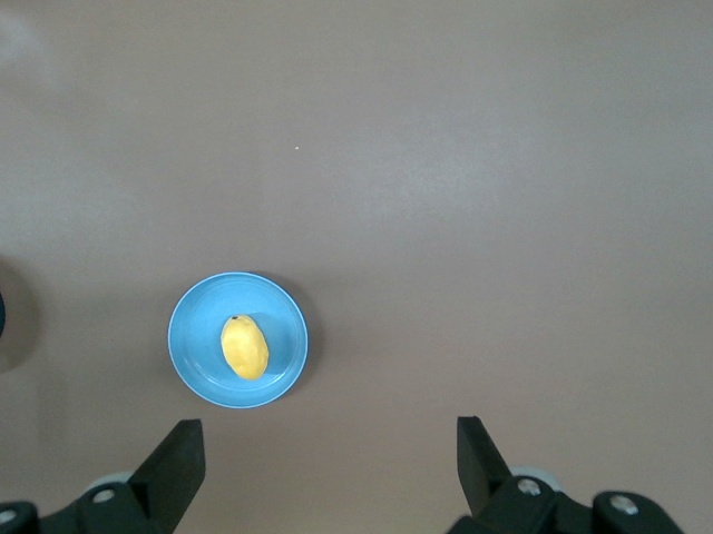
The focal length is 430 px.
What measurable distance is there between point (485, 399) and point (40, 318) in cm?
66.3

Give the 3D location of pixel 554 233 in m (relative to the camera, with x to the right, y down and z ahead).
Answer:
(0.277, -0.051, 0.610)

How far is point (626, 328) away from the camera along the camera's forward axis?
62.6 cm

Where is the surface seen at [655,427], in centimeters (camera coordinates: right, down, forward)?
(44.7, 24.0, 64.3)

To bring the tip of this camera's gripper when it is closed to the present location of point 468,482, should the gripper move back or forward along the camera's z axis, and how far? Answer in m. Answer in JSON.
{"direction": "back", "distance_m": 0.029}

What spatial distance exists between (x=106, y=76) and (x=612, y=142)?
70.4cm

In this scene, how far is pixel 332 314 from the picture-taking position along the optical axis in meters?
0.62

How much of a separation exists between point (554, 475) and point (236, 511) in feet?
1.60

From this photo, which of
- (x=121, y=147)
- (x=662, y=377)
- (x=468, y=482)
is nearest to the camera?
(x=468, y=482)

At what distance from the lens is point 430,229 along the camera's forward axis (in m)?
0.61

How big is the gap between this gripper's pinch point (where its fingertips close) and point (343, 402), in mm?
494

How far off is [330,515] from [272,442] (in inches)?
5.82

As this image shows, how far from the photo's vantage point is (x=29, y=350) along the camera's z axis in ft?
2.06

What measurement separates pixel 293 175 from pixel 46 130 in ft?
1.14

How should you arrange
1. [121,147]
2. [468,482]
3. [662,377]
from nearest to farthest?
[468,482]
[121,147]
[662,377]

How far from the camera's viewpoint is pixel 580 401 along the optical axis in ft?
2.10

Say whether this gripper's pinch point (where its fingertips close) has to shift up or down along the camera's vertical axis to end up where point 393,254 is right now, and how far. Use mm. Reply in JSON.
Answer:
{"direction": "up", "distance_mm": 80}

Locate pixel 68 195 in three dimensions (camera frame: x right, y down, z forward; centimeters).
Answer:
(-41.0, -10.4, 60.3)

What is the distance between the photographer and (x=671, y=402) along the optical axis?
0.64 meters

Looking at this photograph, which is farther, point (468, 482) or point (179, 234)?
point (179, 234)

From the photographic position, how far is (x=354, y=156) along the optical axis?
0.60 metres

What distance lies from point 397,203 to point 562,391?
0.37 meters

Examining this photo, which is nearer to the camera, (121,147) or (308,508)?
(121,147)

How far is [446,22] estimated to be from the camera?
22.75 inches

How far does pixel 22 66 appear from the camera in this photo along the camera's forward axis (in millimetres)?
583

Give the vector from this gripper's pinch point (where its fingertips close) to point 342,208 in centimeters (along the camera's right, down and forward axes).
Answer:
(-1.3, -14.4, 44.2)

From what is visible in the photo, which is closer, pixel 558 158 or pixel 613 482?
pixel 558 158
